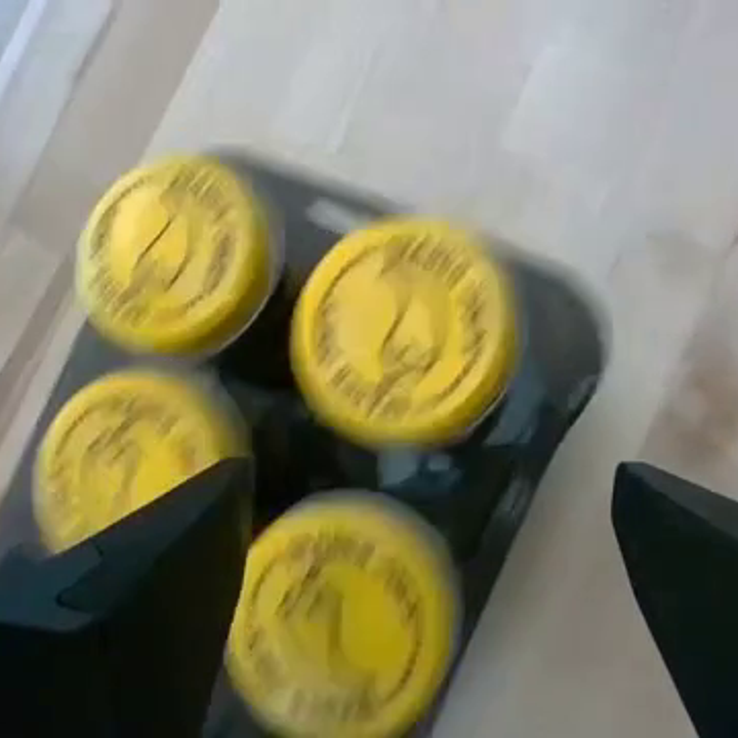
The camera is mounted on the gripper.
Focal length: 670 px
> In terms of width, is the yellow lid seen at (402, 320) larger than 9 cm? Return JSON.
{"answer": false}
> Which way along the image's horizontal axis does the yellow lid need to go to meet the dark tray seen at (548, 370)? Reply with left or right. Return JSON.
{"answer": "right"}
